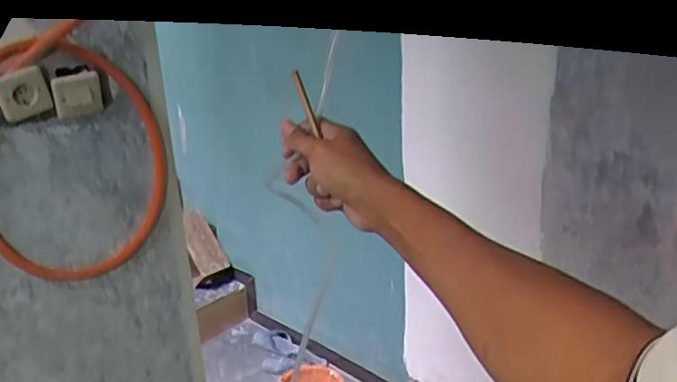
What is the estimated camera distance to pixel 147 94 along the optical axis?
1208mm

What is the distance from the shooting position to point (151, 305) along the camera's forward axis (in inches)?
51.27

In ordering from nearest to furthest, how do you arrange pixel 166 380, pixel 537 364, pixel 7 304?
pixel 537 364 → pixel 7 304 → pixel 166 380

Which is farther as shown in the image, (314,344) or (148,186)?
(314,344)

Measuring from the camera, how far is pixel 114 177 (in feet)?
3.885

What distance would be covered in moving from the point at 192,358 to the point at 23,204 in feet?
1.830

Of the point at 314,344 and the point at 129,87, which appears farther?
the point at 314,344

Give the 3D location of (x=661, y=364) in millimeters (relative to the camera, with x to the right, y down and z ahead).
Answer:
(173, 93, 318)

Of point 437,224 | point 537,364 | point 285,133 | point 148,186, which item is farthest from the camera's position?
point 148,186

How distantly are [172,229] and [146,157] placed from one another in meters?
0.175

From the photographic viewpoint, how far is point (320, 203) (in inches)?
23.66

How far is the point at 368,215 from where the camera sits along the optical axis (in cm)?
54.1

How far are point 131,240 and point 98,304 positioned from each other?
5.66 inches

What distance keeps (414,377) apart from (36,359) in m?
1.536

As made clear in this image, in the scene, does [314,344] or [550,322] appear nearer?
[550,322]

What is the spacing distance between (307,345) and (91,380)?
1612 millimetres

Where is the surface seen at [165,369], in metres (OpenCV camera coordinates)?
(-0.397, 0.410, 1.361)

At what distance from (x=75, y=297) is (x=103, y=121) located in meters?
0.353

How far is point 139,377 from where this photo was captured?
131.7cm

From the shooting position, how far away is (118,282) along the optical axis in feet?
4.033

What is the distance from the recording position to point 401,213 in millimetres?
513

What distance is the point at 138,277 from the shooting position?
125.9cm

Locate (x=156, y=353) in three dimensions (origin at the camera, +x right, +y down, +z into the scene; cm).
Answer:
(-41.0, 36.5, 133.4)
